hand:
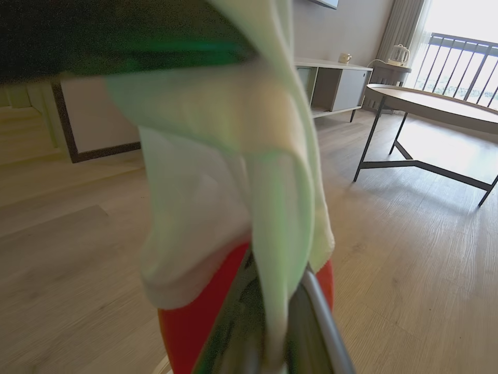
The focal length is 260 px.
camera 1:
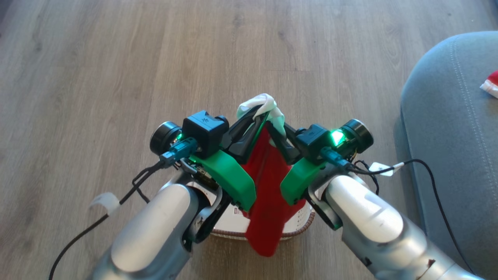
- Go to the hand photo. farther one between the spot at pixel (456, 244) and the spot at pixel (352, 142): the spot at pixel (352, 142)
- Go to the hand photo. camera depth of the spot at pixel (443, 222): 109 centimeters
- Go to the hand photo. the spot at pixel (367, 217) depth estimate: 108 centimeters
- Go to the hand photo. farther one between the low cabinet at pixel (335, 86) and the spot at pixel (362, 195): the low cabinet at pixel (335, 86)
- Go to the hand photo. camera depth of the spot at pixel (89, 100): 125 centimeters
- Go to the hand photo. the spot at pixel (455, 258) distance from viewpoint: 90 centimeters
